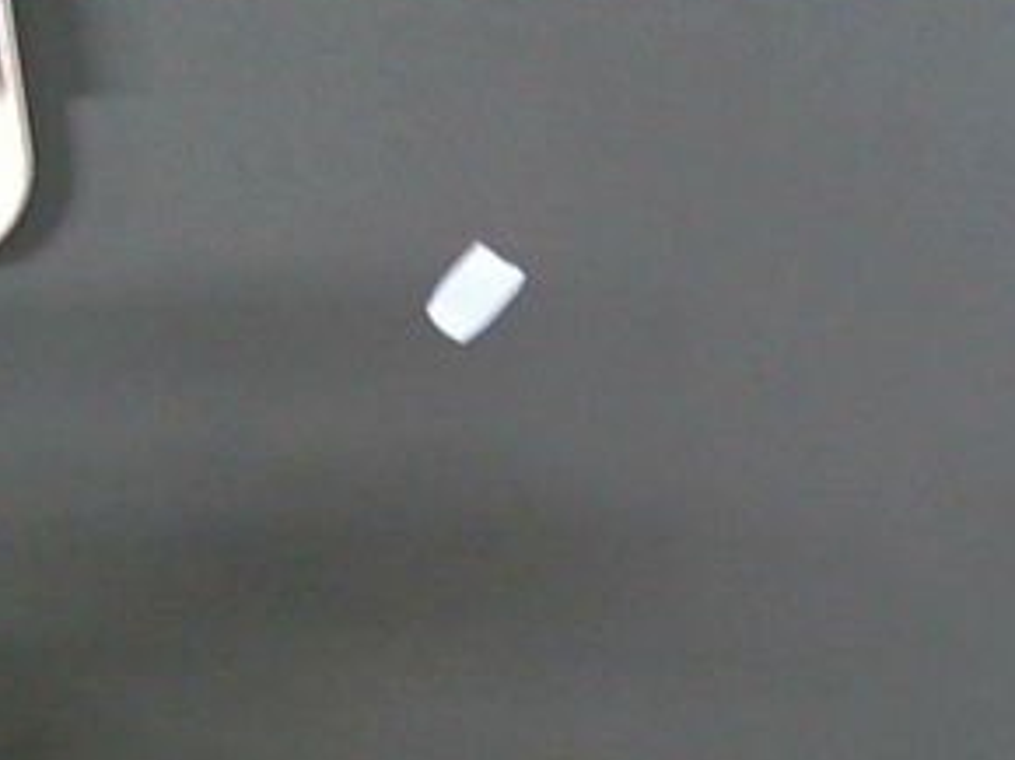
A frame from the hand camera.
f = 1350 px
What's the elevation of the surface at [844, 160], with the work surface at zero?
Approximately 0.000 metres.

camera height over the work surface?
Approximately 0.399 metres.

